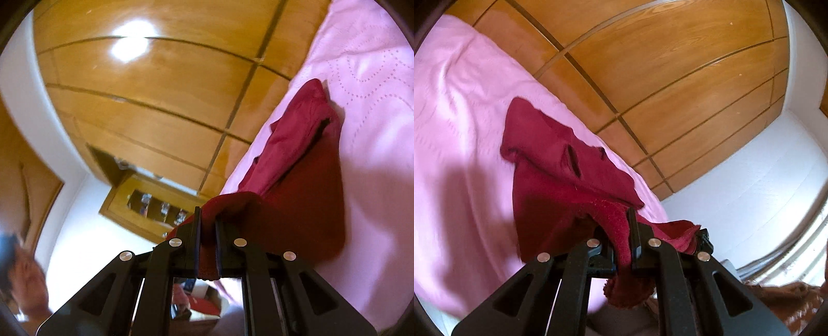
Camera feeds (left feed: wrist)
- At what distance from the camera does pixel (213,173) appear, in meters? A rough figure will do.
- Roughly 1.05 m from the viewpoint.
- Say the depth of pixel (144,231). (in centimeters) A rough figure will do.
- About 215 cm from the camera.
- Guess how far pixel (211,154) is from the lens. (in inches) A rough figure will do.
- 36 in.
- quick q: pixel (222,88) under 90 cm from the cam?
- Yep.
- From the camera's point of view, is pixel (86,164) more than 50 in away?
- Yep.
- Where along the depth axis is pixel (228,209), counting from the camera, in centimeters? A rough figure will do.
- I'd say 11 cm.
